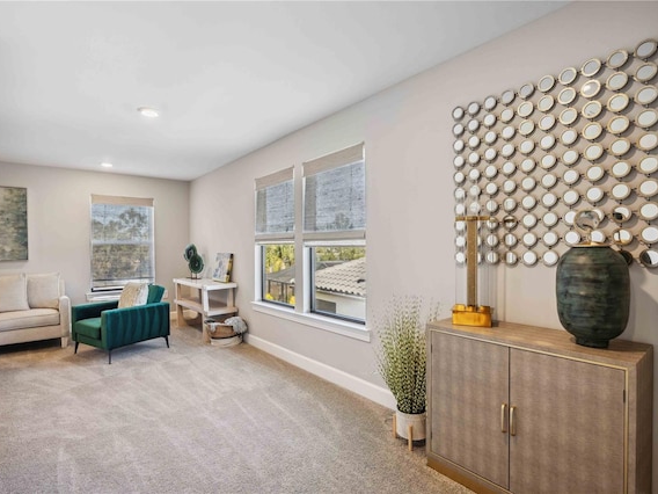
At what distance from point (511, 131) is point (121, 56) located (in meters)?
2.37

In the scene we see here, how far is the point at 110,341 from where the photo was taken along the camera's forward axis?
3954mm

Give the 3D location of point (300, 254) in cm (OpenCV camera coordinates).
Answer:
(-28, 8, 379)

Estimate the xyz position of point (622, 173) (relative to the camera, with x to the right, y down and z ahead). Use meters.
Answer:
(1.31, -0.33, 1.65)

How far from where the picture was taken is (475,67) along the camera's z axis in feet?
7.46

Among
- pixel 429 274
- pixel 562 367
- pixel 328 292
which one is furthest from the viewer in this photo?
pixel 328 292

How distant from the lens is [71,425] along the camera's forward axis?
2645mm

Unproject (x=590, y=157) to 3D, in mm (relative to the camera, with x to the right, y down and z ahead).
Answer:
(1239, -426, 1748)

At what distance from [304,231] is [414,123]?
1.57 meters

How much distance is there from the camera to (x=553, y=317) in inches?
75.3

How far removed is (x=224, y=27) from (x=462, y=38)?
1.35m

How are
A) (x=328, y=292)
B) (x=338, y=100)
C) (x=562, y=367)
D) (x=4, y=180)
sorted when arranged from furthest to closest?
(x=4, y=180) > (x=328, y=292) > (x=338, y=100) > (x=562, y=367)

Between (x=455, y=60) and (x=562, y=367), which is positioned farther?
(x=455, y=60)

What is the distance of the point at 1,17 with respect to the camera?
6.33 ft

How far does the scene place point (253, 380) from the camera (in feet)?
11.2

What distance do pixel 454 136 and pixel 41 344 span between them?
17.6 ft

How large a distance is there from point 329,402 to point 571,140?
238cm

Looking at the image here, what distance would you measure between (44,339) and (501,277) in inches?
202

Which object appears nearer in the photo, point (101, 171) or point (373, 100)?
point (373, 100)

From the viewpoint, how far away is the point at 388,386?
2564mm

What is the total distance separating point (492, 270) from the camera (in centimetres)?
218

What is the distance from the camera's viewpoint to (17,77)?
2568 millimetres

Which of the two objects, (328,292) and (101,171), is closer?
(328,292)
